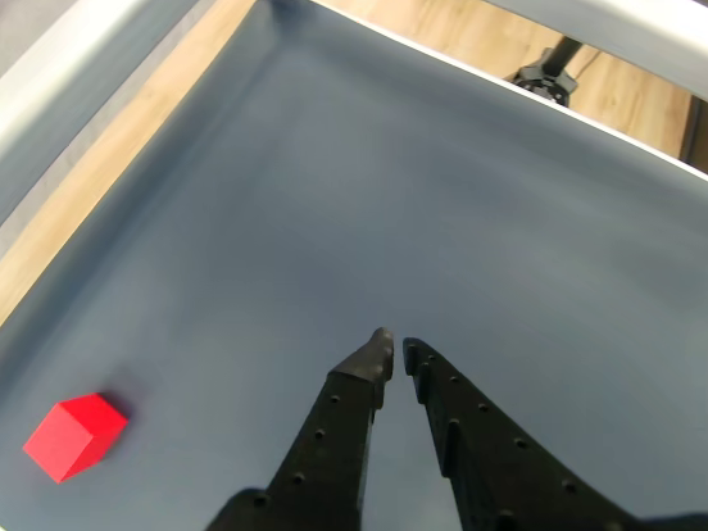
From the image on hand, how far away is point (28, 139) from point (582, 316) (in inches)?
13.74

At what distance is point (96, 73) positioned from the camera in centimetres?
16.2

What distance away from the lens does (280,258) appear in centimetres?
22.7

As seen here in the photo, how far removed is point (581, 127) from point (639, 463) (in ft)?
0.80

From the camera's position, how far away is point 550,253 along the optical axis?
0.23m

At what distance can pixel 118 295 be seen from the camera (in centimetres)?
21.7

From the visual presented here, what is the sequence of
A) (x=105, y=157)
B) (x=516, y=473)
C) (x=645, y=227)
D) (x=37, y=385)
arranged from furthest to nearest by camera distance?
(x=105, y=157), (x=645, y=227), (x=37, y=385), (x=516, y=473)

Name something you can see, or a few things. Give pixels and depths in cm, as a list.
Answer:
- red cube (75, 435): 17.4 cm

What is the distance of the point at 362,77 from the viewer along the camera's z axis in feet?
0.84

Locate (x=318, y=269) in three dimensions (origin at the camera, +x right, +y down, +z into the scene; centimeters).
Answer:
(-2.6, 0.3, 22.7)

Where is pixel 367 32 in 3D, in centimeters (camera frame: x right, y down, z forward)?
(1.2, -20.3, 26.5)

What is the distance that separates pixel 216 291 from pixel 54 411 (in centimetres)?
10.5

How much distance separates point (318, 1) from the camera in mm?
269

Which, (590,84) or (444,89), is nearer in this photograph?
(444,89)

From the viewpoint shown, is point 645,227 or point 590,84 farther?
point 590,84

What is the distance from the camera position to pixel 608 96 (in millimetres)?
1090

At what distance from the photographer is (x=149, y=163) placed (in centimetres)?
23.6

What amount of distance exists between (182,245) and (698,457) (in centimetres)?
37.8
